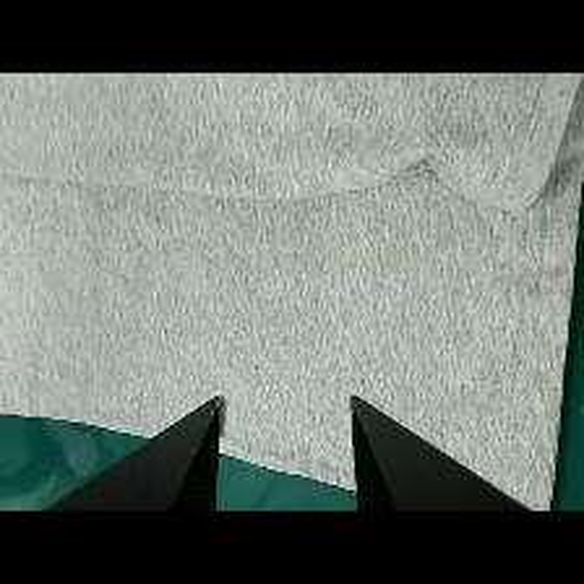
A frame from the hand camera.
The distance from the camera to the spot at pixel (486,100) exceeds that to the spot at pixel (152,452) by 134 mm.
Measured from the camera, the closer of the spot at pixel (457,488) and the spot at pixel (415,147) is the spot at pixel (457,488).
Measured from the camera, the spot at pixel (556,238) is 267 mm away.
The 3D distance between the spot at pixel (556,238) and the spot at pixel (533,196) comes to 22 mm.
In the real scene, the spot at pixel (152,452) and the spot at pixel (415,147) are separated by 211 mm, point to point.
